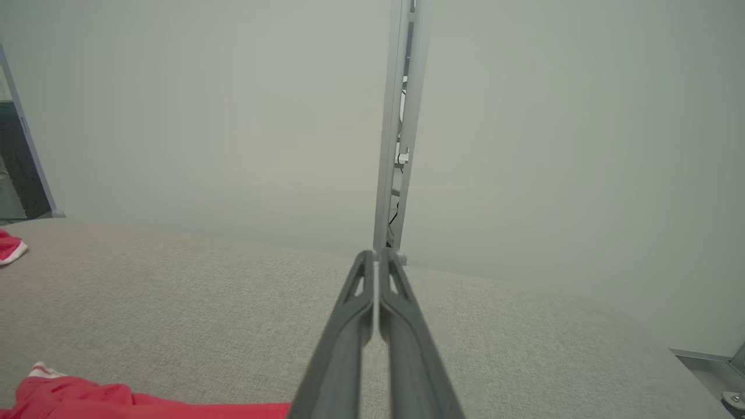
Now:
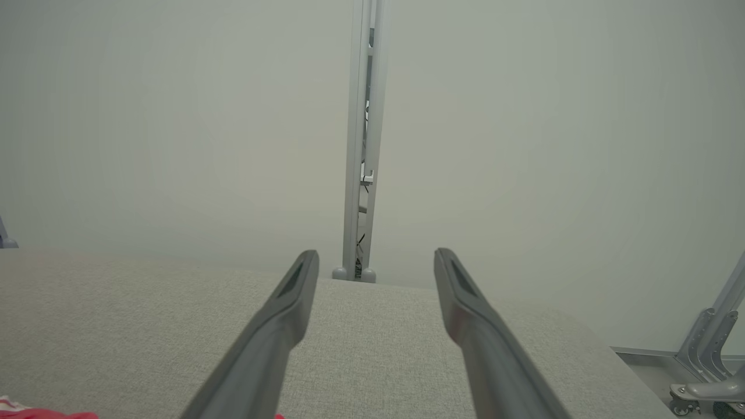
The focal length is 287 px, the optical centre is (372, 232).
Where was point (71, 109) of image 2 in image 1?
[111, 84]
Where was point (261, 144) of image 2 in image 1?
[294, 120]
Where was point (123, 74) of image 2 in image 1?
[160, 47]
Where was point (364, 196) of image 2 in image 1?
[397, 179]
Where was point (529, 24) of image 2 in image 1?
out of view
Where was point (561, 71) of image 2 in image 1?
[627, 39]
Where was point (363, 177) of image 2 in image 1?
[398, 159]
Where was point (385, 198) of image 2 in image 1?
[420, 179]
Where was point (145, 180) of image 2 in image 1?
[181, 156]
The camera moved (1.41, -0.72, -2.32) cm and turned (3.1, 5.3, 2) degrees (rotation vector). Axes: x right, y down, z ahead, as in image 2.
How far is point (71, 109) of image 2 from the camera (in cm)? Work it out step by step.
Match in image 1: (111, 84)
Lens distortion: too large to triangulate
Estimated depth ~ 63.0 cm
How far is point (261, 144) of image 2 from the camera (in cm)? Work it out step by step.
Match in image 1: (294, 120)
Lens distortion: small
With the camera's turn undone = (294, 120) rotated by (-3.1, -5.3, -2) degrees = (263, 138)
Disparity in y = 138 - 144 = -6 px, too small to triangulate
Estimated depth ~ 65.0 cm
